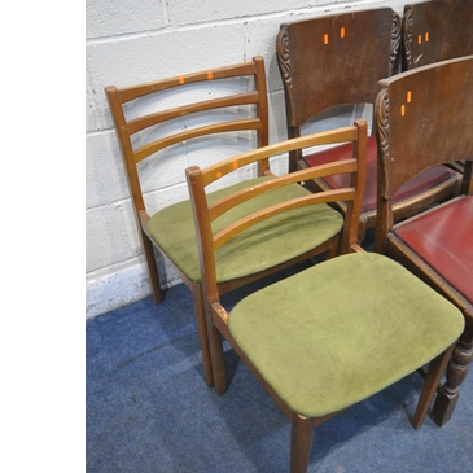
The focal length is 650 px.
range to the green seat cushion at pixel (342,331) (m):
1.35
the red vinyl seat chair at pixel (460,222) z distance from camera (m):
1.63
estimated depth of the wooden chair frame at pixel (222,237) (m):
1.39
the surface at (350,332) vs the surface at (439,14) farther:
surface at (439,14)
excess range of the surface at (267,455) relative to the surface at (311,372) (m):
0.34
